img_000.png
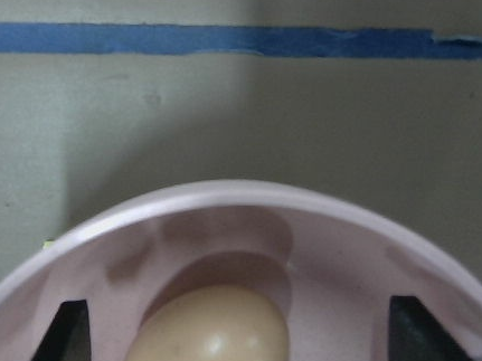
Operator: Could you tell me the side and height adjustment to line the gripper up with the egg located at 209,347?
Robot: Left: 0.8 cm / down: 0.3 cm
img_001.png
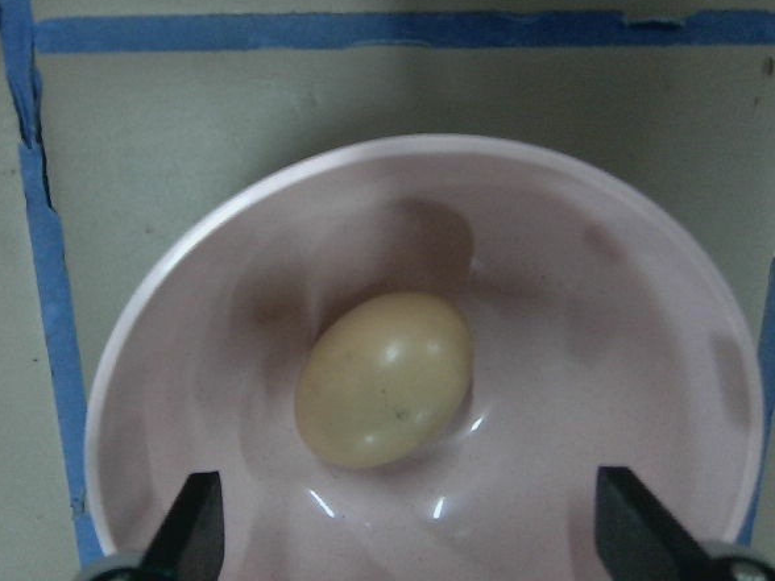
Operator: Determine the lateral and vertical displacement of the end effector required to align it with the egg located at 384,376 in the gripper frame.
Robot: Left: 0.5 cm / up: 2.7 cm
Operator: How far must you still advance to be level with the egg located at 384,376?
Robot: About 0.8 cm
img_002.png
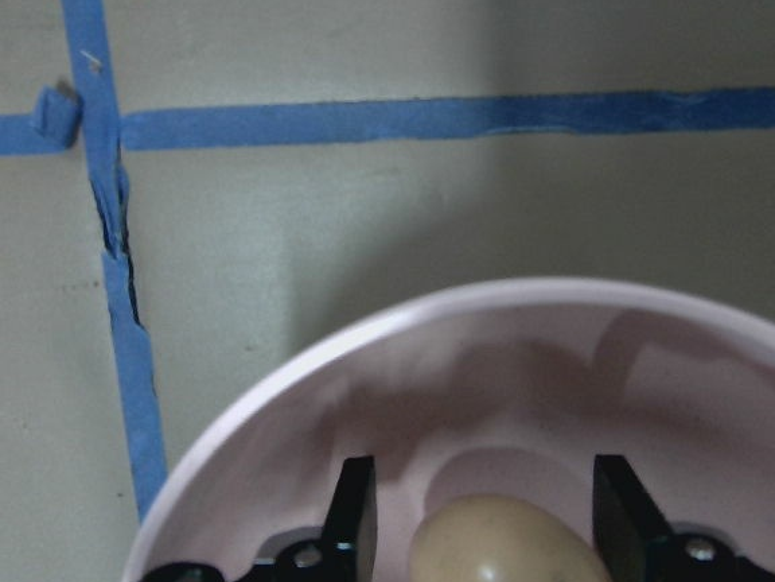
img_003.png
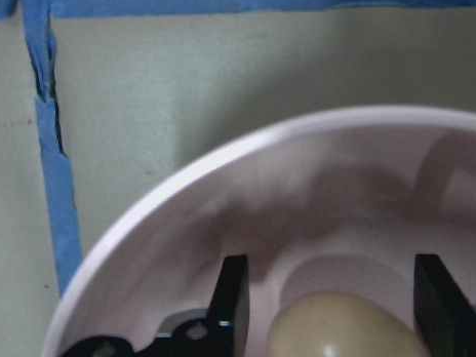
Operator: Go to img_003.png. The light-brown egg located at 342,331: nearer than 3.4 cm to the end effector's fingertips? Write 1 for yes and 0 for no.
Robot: 1
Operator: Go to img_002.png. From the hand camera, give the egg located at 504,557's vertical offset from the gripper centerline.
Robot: Down: 0.7 cm
